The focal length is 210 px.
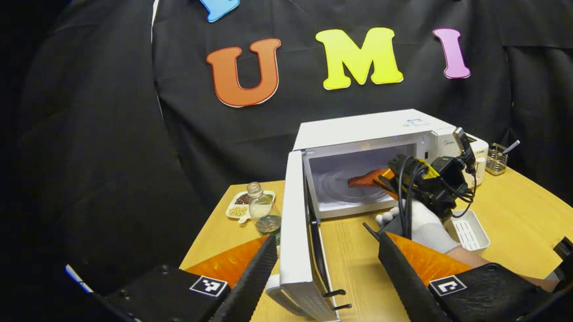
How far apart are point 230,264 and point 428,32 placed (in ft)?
3.45

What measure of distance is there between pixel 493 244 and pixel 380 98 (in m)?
0.71

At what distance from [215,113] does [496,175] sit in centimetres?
108.2

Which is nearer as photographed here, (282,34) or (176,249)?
(282,34)

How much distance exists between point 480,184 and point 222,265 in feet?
2.36

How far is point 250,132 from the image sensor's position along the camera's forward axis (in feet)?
2.62

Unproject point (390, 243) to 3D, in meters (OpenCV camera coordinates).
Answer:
(0.067, 0.066, 0.119)

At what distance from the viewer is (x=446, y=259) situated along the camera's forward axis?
8.1 cm

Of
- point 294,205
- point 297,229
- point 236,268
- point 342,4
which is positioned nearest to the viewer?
point 236,268

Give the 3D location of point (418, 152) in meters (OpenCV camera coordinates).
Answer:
(0.299, -0.020, 0.408)

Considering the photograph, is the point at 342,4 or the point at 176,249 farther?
the point at 176,249

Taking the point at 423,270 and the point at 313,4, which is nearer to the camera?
the point at 423,270

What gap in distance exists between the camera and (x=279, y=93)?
2.475 feet

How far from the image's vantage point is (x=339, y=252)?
16.20 inches

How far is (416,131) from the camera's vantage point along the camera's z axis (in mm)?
387

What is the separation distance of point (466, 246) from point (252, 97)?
2.783 feet

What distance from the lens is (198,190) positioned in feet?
2.93

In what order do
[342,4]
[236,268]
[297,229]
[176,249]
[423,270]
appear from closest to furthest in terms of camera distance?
[423,270], [236,268], [297,229], [342,4], [176,249]

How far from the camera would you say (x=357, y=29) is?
0.64 meters

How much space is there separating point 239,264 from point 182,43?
0.93m

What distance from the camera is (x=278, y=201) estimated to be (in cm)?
65.9

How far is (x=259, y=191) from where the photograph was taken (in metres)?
0.37

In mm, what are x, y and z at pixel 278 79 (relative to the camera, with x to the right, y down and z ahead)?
(-43, -345, 736)
